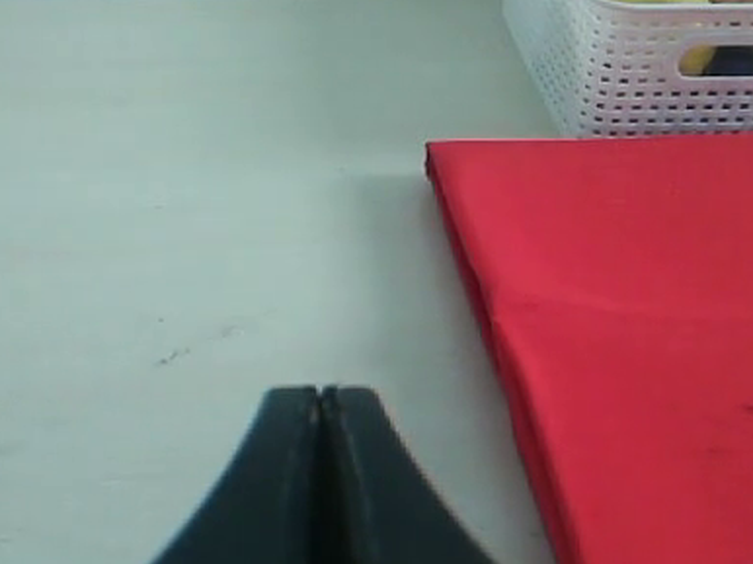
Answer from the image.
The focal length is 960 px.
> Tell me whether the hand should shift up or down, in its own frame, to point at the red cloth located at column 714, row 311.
Go down.
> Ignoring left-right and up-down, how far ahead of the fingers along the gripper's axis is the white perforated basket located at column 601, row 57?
356 mm in the pointing direction.
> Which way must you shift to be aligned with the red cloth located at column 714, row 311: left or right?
The red cloth located at column 714, row 311? right.
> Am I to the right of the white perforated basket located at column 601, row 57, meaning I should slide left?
no
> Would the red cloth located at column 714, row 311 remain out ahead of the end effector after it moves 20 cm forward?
yes
